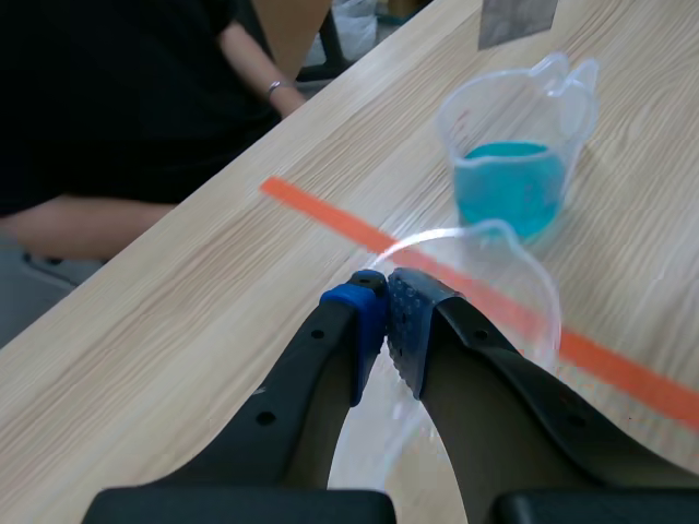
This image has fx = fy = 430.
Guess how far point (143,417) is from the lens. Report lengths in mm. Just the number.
303
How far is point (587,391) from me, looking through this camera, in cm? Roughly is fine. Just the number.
24
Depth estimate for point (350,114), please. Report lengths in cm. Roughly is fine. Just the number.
47
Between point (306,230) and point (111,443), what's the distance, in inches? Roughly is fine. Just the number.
9
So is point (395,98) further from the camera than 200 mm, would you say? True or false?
true
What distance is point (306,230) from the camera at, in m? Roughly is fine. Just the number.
0.38
